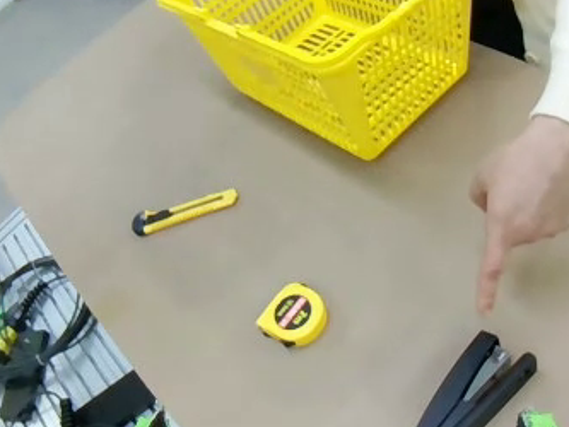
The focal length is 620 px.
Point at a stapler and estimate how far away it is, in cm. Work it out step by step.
Location: (486, 374)
Endpoints: (448, 372), (493, 415)
Size in pixels = sqrt((493 - 448)^2 + (415 - 372)^2) = 62 px
Actual size: about 5.3 cm
Distance from the camera = focal length * actual size / size in pixels = 620 * 5.3 / 62 = 53.0 cm
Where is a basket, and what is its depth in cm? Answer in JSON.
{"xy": [330, 11], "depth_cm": 89.1}
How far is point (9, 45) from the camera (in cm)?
346.7
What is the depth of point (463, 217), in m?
0.64
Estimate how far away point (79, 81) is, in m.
1.03
